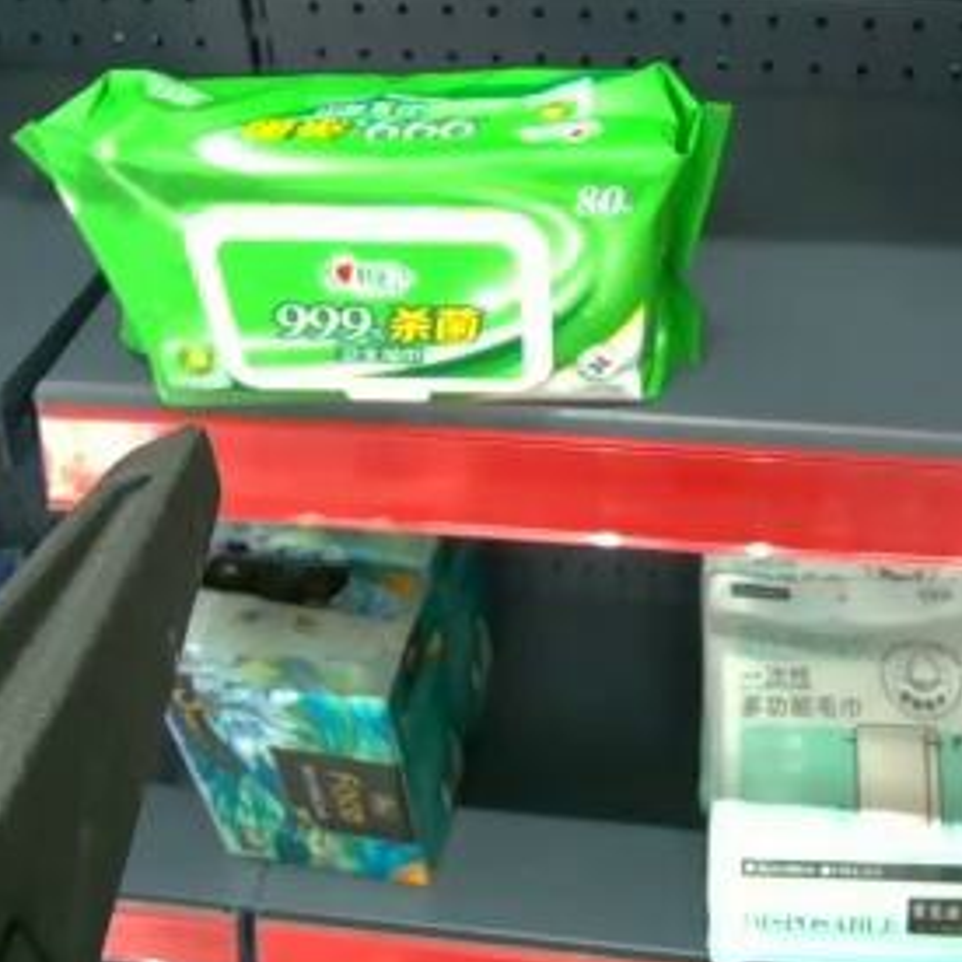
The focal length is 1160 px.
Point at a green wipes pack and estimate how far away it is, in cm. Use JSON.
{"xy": [376, 229], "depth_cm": 34.7}
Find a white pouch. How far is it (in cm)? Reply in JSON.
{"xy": [862, 750], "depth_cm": 67.8}
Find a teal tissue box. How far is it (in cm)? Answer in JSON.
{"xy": [316, 701], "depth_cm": 56.8}
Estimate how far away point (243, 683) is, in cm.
57.0
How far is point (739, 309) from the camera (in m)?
0.456
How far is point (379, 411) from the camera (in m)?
0.401
